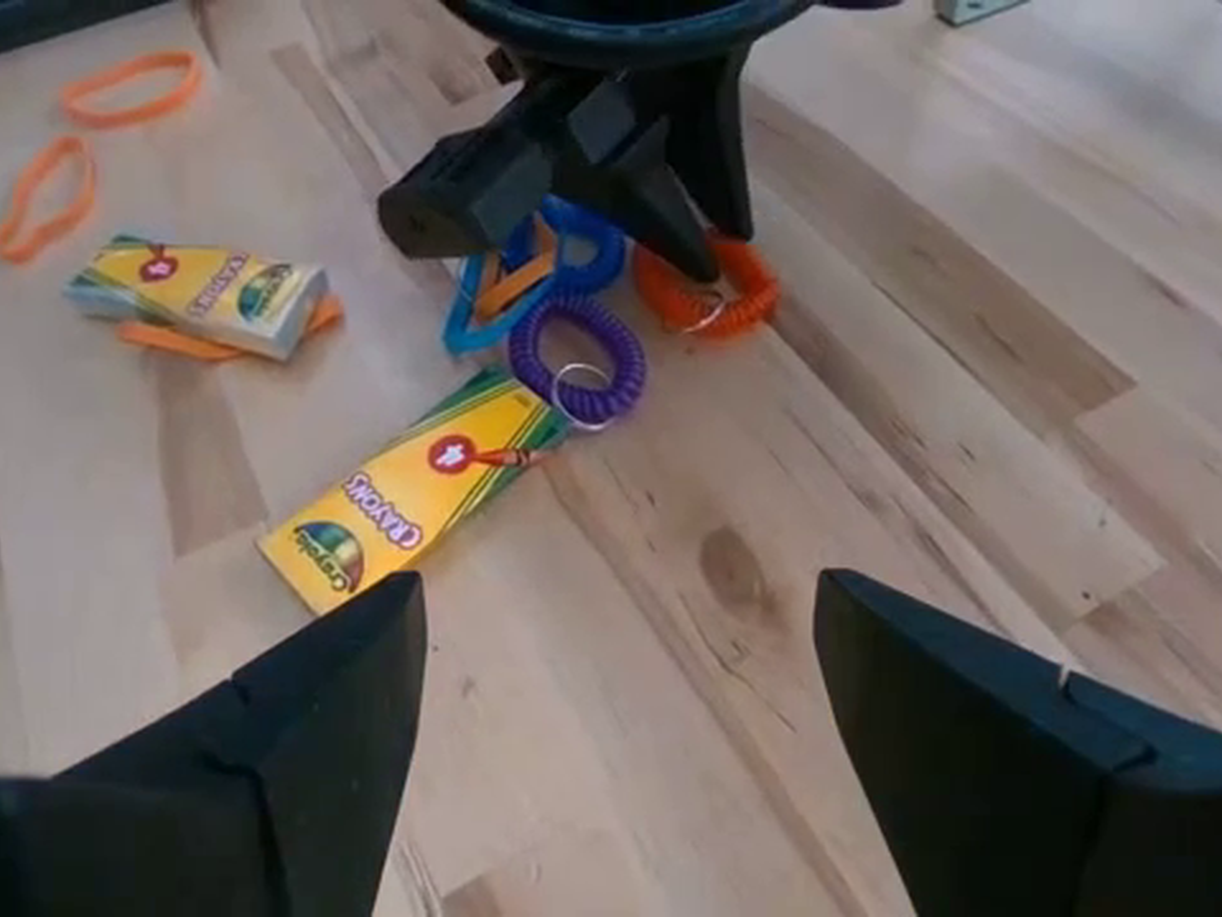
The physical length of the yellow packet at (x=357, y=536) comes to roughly 95 mm.
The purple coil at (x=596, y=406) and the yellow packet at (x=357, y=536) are 88 mm apart.
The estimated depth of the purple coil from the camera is 273 mm.
